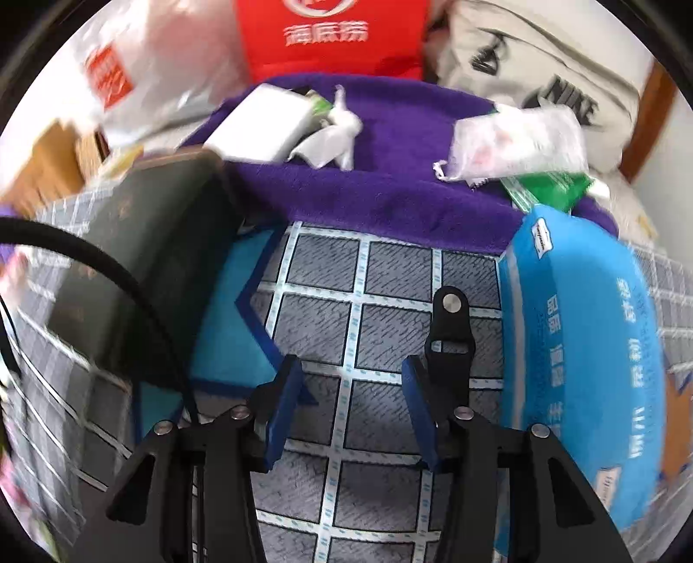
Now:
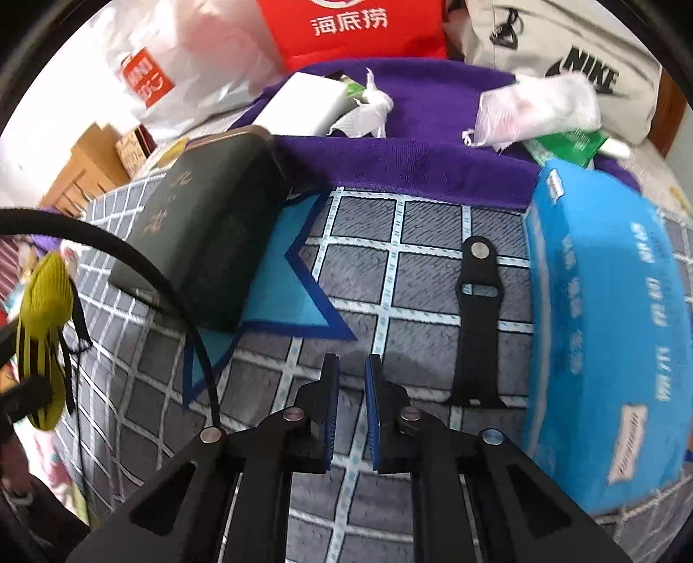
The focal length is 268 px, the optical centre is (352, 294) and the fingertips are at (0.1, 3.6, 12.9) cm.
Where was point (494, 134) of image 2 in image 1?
[469, 168]
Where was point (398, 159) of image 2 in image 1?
[364, 195]
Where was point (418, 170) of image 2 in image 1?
[386, 209]
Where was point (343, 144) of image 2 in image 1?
[303, 175]
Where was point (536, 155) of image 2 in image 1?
[512, 193]
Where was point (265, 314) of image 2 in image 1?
[215, 372]
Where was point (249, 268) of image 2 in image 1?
[195, 315]
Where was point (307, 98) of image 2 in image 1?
[269, 114]
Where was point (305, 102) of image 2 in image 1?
[266, 119]
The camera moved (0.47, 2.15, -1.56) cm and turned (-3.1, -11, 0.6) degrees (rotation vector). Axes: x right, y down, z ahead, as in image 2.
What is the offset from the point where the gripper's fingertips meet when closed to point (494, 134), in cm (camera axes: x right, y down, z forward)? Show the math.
In image 1: (469, 168)
Lens distortion: too large to triangulate
Depth ≈ 15.7 cm
Right of the camera ≈ 11.0 cm
Down from the camera ≈ -12.4 cm
Offset = (right, down, depth) - fingertips = (11.0, -12.4, 15.7) - (0.1, 3.6, 12.9) = (10.9, -16.0, 2.8) cm
Between the fingers? no
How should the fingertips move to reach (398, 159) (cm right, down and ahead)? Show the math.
In image 1: (364, 195)
Lens distortion: too large to triangulate
Depth ≈ 14.2 cm
Right of the camera ≈ 2.8 cm
Down from the camera ≈ -8.0 cm
Offset = (right, down, depth) - fingertips = (2.8, -8.0, 14.2) - (0.1, 3.6, 12.9) = (2.7, -11.6, 1.3) cm
Between the fingers? no
